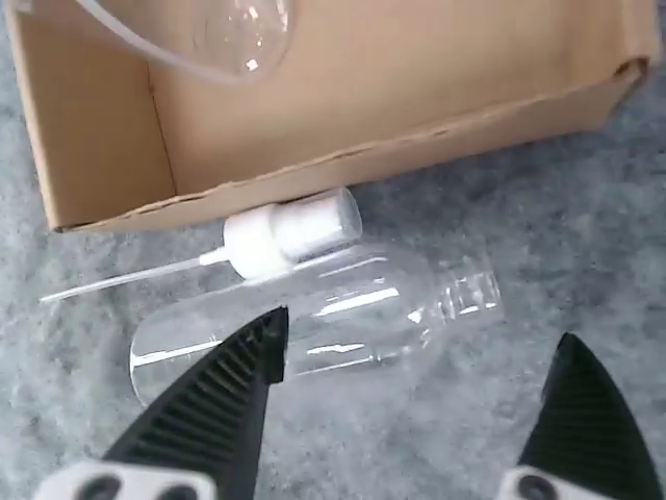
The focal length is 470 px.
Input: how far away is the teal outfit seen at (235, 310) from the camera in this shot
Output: I can't answer that: there isn't a teal outfit in the photo.
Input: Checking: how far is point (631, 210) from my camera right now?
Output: 12.6 cm
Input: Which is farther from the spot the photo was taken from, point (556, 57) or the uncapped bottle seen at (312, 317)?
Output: the uncapped bottle seen at (312, 317)
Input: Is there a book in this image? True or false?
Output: false
